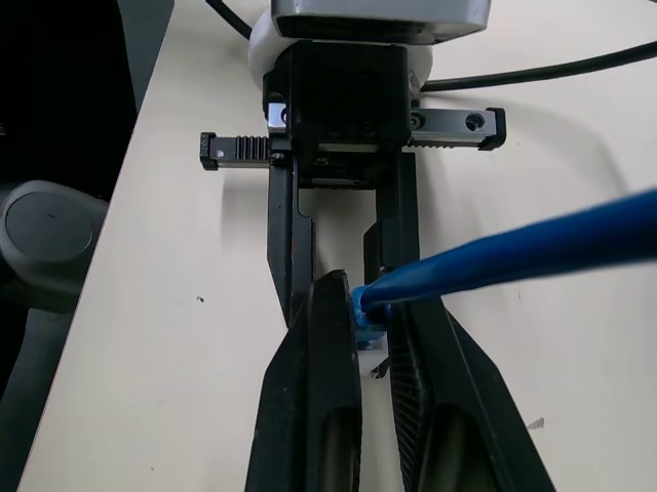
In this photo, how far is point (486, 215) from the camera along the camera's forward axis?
6.91 inches

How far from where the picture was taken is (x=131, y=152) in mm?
184

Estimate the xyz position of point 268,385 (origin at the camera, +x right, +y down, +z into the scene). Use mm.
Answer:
(-9, 23, 65)

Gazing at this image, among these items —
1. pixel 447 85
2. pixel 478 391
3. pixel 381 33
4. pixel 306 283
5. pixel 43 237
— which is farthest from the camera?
pixel 43 237

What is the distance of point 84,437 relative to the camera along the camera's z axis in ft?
0.435

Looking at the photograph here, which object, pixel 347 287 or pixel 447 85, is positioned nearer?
pixel 347 287

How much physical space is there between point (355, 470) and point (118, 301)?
12.4cm

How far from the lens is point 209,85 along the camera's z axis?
20.1 cm

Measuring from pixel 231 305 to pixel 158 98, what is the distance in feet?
0.375

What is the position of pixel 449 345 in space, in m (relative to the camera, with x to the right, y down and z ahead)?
(0.021, 0.017, 0.068)

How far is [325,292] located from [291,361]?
0.67 inches

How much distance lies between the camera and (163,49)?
0.212m

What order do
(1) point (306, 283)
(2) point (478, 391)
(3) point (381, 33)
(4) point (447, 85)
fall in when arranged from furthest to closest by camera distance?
(4) point (447, 85) → (1) point (306, 283) → (3) point (381, 33) → (2) point (478, 391)

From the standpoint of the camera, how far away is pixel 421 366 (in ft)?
0.215

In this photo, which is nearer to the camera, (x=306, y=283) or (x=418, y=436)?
(x=418, y=436)

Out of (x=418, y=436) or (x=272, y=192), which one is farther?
(x=272, y=192)

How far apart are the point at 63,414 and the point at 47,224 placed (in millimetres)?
203

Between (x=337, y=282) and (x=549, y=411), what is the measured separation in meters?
0.110

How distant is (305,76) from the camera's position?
114 mm

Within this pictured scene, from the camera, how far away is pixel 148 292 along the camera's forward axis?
155mm

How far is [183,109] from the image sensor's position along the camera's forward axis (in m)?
0.195

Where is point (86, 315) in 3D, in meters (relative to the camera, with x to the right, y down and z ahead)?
(-0.089, 0.026, 0.150)

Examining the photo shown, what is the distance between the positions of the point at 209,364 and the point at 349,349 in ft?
0.302
